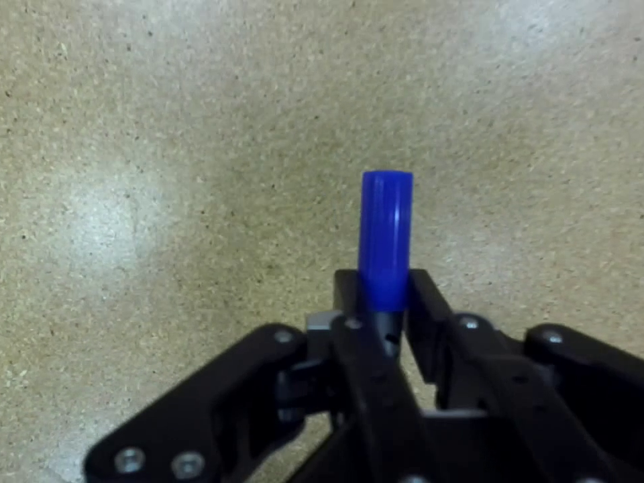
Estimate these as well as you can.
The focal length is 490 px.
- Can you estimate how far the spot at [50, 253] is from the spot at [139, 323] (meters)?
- The spot at [139, 323] and the spot at [50, 253] are 0.053 m apart.
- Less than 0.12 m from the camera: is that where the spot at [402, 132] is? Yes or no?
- no
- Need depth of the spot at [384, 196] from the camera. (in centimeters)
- Looking through the camera, the spot at [384, 196] is about 16.2 cm away.
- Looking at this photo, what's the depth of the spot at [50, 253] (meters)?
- The spot at [50, 253] sits 0.229 m from the camera.
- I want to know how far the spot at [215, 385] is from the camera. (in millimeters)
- From the lens, the spot at [215, 385] is about 100 mm away.
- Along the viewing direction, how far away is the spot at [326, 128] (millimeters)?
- The range from the camera to the spot at [326, 128] is 251 mm.
